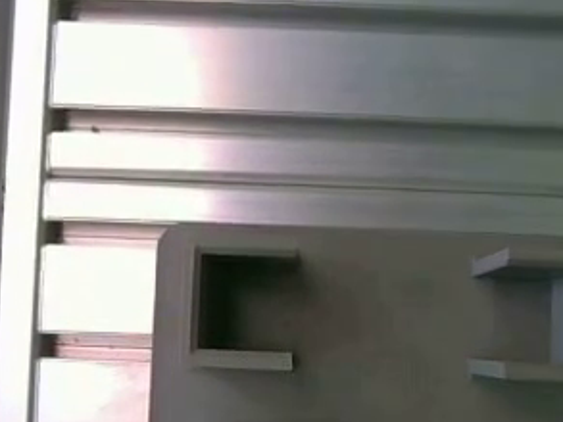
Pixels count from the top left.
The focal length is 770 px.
1. please estimate depth for the spot at pixel (262,135)
[cm]
27.6 cm.
2. What's the range from the camera to the spot at pixel (110,263) (cm)?
26.8 cm.
3. Camera-to-spot at pixel (358,367) range (cm)?
25.5 cm.
4. From the camera, how far is the spot at pixel (460,33) (cm)?
28.1 cm.
5. What is the distance between the camera and the spot at pixel (462,302) (cm)?
25.8 cm.
